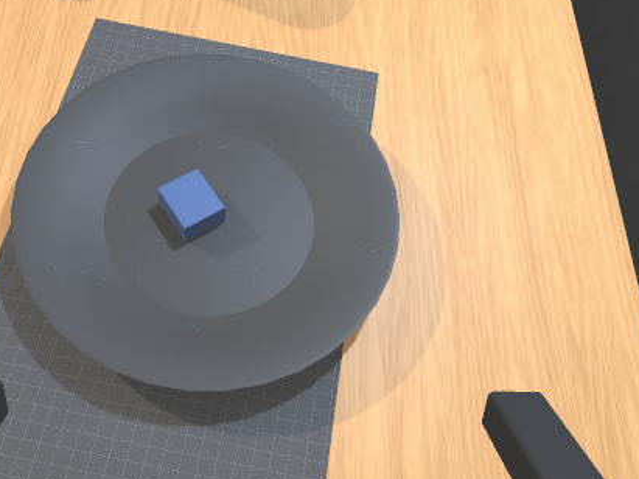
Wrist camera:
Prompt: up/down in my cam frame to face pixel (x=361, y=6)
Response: Up, in the camera frame.

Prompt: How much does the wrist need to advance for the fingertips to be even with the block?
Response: Around 24.0 cm forward.

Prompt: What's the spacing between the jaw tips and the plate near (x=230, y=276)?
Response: Roughly 23.7 cm.

